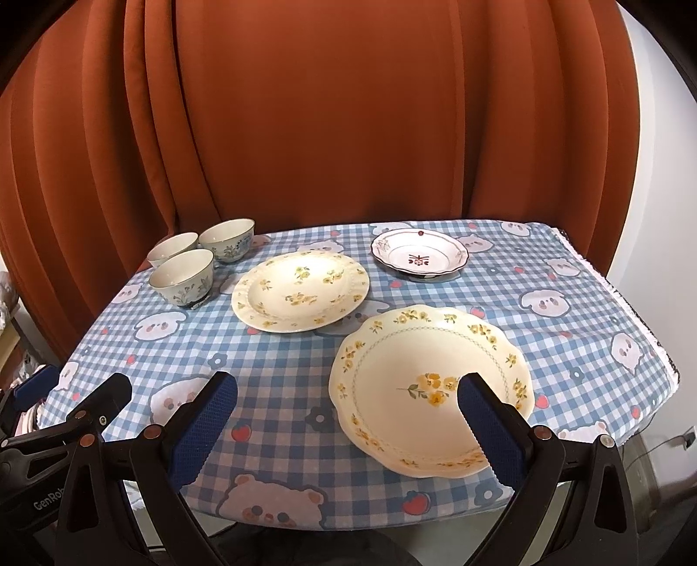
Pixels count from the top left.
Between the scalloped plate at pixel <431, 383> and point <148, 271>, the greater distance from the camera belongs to point <148, 271>.
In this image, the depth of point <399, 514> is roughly 168 mm.
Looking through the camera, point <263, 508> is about 174 mm away.
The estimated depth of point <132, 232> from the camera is 555 mm.
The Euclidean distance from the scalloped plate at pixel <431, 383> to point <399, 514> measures 144 mm.
